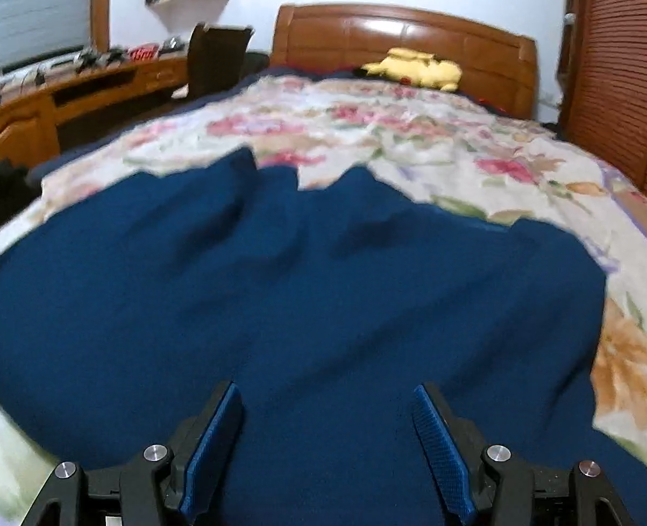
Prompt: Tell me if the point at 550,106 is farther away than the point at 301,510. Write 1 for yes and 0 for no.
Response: 1

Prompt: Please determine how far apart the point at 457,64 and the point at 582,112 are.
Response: 67.9 centimetres

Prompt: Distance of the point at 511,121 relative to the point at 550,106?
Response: 59.0 centimetres

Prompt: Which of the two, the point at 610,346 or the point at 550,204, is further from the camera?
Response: the point at 550,204

